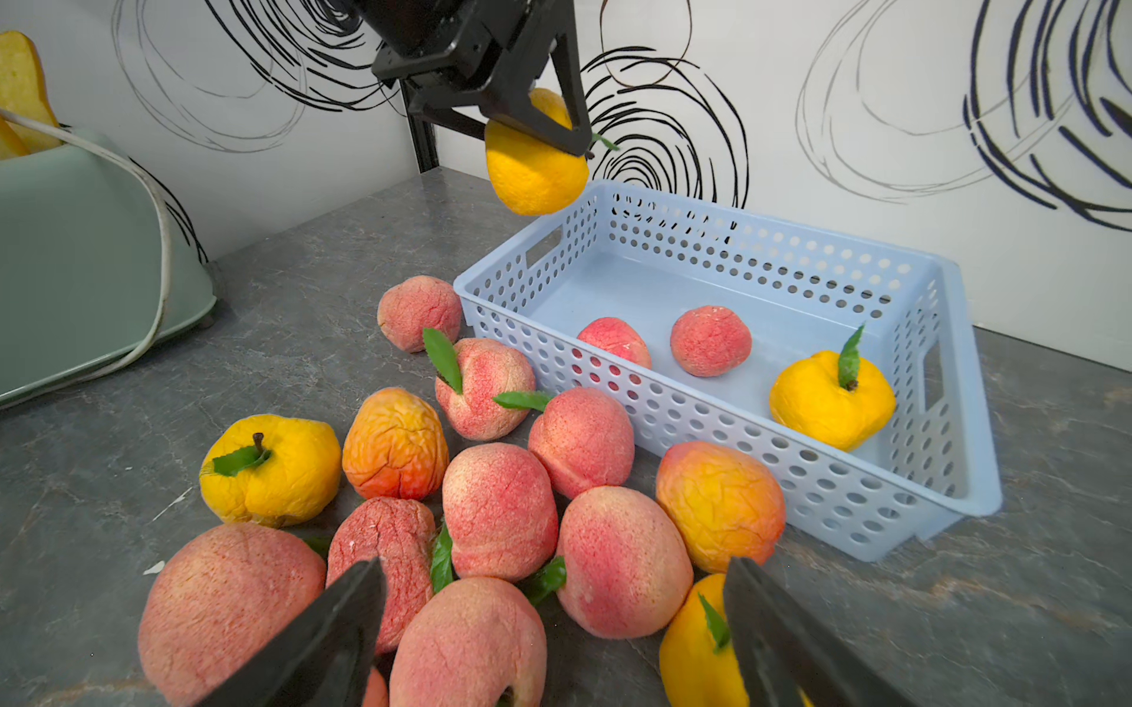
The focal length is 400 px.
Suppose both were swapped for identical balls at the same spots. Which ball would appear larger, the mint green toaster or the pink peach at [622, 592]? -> the pink peach
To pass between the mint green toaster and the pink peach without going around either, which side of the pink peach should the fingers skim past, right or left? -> left
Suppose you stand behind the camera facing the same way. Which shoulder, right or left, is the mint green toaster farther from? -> right
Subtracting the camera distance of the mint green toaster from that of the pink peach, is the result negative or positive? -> negative
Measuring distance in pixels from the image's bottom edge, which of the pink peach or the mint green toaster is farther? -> the mint green toaster
